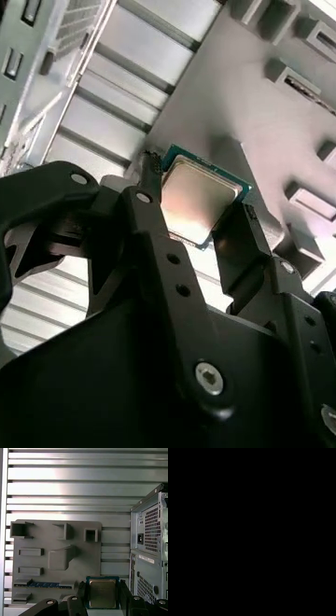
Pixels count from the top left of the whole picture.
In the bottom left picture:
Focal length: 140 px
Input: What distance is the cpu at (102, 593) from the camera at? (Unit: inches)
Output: The camera is 5.8 in from the cpu at (102, 593).
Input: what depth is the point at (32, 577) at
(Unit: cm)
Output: About 35.0 cm.
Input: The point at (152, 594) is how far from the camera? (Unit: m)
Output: Approximately 0.194 m.
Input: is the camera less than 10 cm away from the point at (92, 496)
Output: No
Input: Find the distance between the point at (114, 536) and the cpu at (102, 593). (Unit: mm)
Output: Close to 210 mm.
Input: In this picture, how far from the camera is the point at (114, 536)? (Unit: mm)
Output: Roughly 343 mm.
